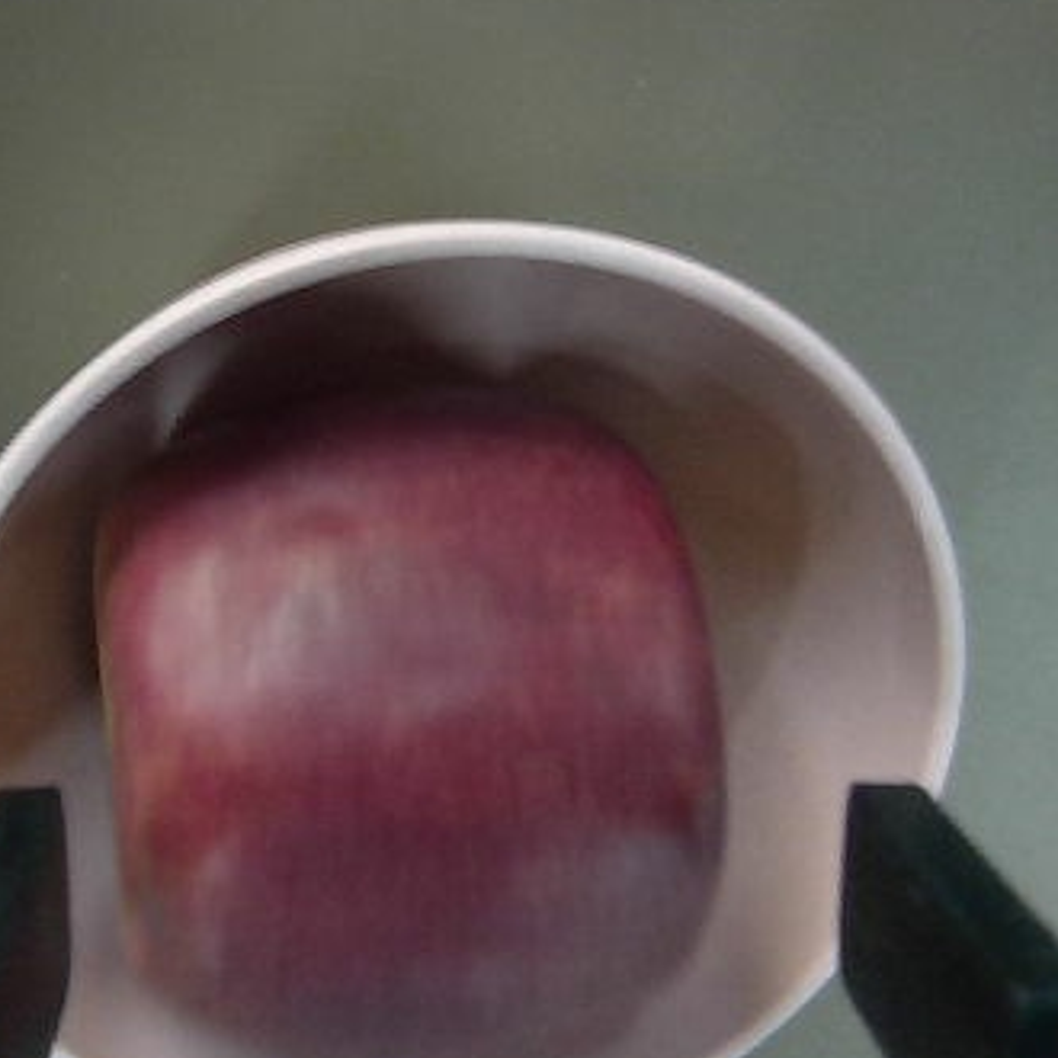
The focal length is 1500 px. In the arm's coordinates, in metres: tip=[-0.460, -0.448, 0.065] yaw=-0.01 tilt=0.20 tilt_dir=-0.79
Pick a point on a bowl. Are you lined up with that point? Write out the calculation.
Bowl: pixel (806, 504)
Spot straight below the gripper: (451, 849)
Gap right in the picture: about 0.048 m
Gap up in the picture: about 0.025 m
Picture right, in the arm's axes = (cos(yaw), sin(yaw)) = (cos(-0.01), sin(-0.01)) = (1.000, -0.010)
Picture up, in the arm's axes = (-sin(yaw), cos(yaw)) = (0.010, 1.000)
Move = gap right * picture right + gap up * picture up = 0.048 * (1.000, -0.010) + 0.025 * (0.010, 1.000) = (0.048, 0.025) m
Goal = tip + move = (-0.460, -0.448) + (0.048, 0.025) = (-0.412, -0.423) m
Length of the move = sqrt(0.048^2 + 0.025^2) = 0.054 m
Lined up (within 0.02 m)? 0.054 >= 0.02, so no
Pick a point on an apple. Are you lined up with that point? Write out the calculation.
Apple: pixel (405, 668)
Spot straight below the gripper: (451, 849)
Gap right in the picture: about -0.004 m
Gap up in the picture: about 0.021 m
Picture right, in the arm's axes = (cos(yaw), sin(yaw)) = (cos(-0.01), sin(-0.01)) = (1.000, -0.010)
Picture up, in the arm's axes = (-sin(yaw), cos(yaw)) = (0.010, 1.000)
Move = gap right * picture right + gap up * picture up = -0.004 * (1.000, -0.010) + 0.021 * (0.010, 1.000) = (-0.004, 0.021) m
Goal = tip + move = (-0.460, -0.448) + (-0.004, 0.021) = (-0.464, -0.427) m
Length of the move = sqrt((-0.004)^2 + 0.021^2) = 0.021 m
Lined up (within 0.02 m)? 0.021 >= 0.02, so no
